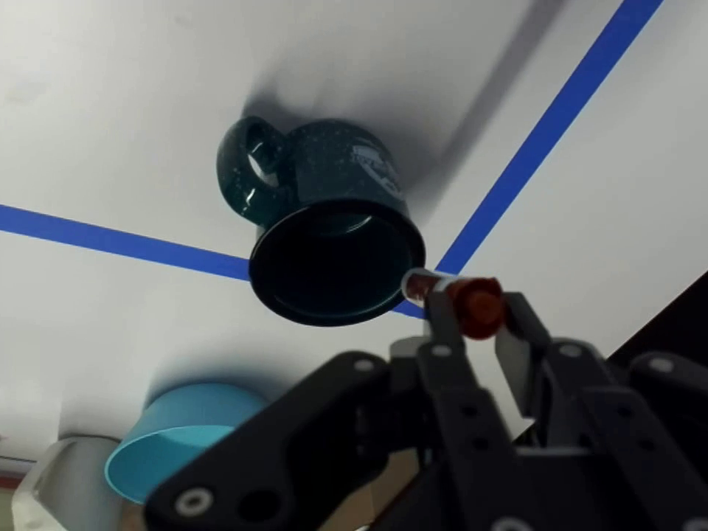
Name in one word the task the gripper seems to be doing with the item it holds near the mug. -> Placing
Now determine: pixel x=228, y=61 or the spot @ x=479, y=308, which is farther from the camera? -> pixel x=228, y=61
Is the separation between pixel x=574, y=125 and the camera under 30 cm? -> nope
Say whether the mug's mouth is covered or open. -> Open
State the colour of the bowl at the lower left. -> Light blue
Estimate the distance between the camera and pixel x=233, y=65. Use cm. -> 32.1 cm
